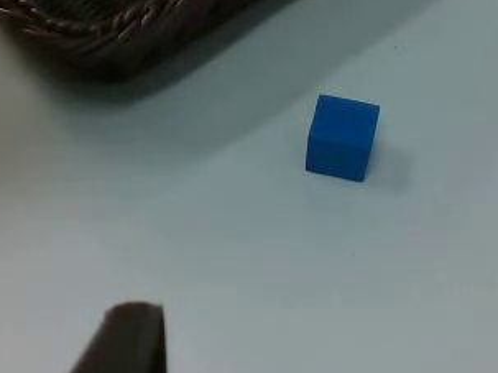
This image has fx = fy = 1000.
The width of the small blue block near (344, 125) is 2.9 cm.
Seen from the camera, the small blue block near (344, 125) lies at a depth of 46.1 cm.
